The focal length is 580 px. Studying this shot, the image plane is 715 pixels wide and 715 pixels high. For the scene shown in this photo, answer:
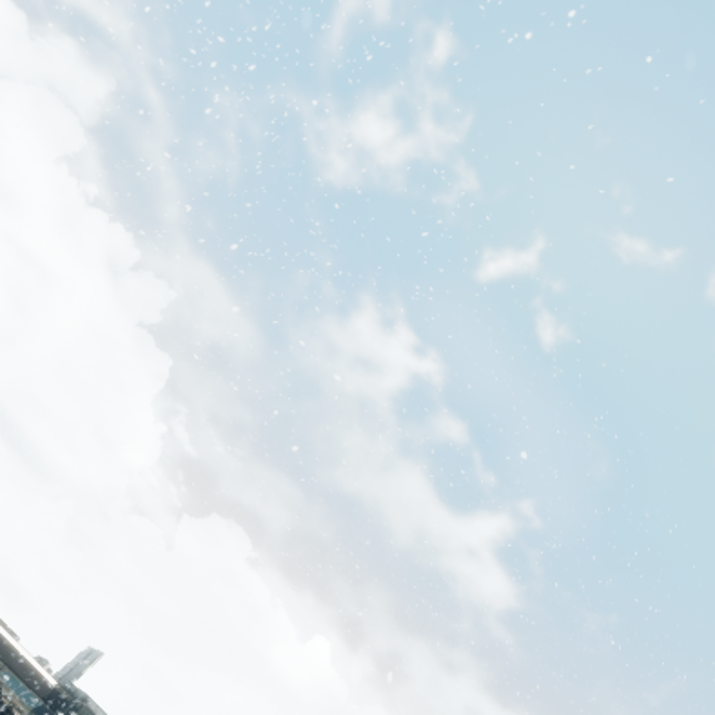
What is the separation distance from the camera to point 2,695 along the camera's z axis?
24.0 m

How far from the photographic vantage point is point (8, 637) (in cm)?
2699

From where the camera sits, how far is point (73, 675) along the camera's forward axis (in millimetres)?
30269

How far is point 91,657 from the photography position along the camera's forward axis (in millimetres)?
31273

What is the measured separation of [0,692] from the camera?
24.0m
